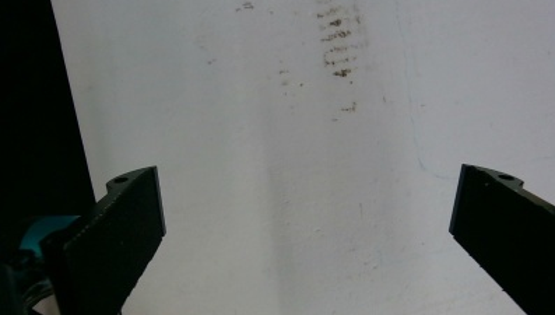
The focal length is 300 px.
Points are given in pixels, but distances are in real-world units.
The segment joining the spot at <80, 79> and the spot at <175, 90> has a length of 0.08 metres.
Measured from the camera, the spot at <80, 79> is 0.26 metres away.
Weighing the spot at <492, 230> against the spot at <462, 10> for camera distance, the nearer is the spot at <492, 230>.
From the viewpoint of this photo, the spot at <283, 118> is 0.28 metres away.
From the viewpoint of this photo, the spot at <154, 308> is 0.28 metres away.
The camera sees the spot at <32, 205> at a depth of 0.29 metres.
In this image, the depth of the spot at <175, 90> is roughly 0.27 metres.
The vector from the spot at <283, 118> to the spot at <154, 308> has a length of 0.21 metres.
